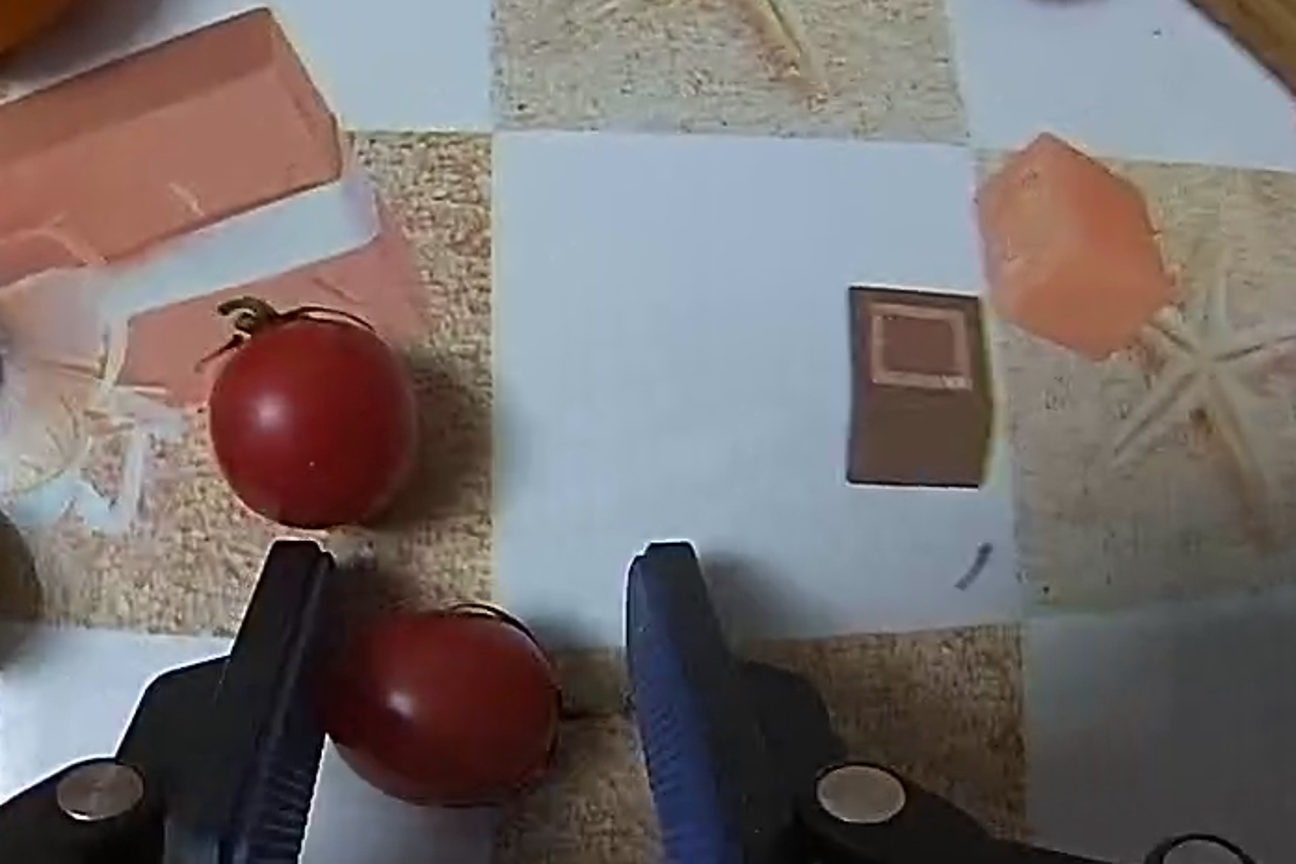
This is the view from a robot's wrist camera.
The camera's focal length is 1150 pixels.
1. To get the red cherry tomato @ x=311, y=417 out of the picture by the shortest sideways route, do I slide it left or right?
left
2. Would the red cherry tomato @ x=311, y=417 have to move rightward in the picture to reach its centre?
yes
